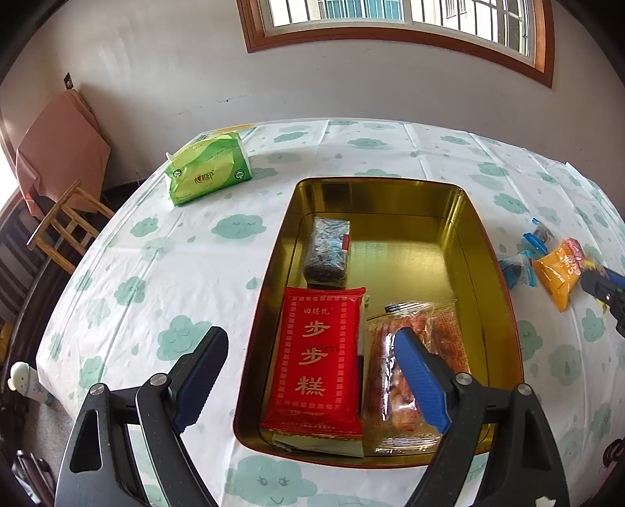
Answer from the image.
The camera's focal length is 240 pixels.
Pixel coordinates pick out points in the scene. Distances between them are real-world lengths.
[INFO] d(point (165, 332), point (169, 260)): 9.8 centimetres
[INFO] point (165, 332) z distance from camera: 20.3 centimetres
[INFO] closer: point (213, 401) or point (169, 260): point (213, 401)
[INFO] depth order point (395, 440) vs point (354, 203) - farther: point (354, 203)
